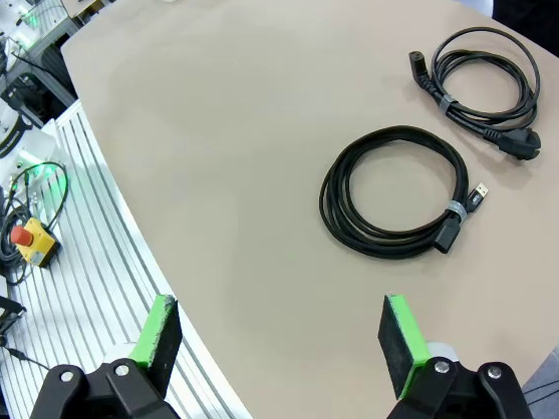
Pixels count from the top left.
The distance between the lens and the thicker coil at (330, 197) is 37.5 centimeters.
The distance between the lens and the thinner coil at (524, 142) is 31.3 centimeters.
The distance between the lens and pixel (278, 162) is 42.7 centimeters.
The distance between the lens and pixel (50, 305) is 62.5 centimeters.
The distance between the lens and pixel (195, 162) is 46.5 centimeters.
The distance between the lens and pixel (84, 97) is 64.1 centimeters.
